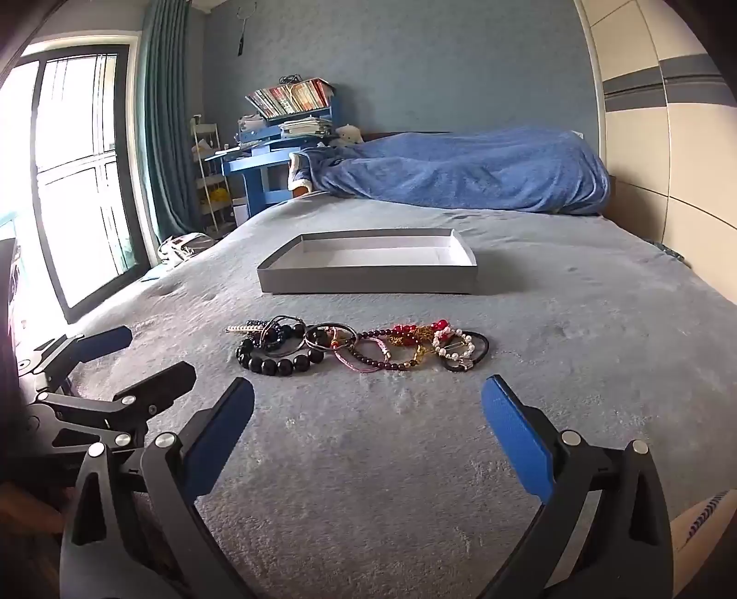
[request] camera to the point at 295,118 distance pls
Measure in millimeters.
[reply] 1606 millimeters.
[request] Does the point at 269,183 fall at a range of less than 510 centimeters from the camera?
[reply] Yes.
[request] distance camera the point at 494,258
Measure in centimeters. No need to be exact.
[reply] 46 centimeters.
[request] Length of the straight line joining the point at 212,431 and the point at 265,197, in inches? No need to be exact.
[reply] 90 inches.
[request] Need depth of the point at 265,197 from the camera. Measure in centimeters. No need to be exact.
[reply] 204 centimeters.
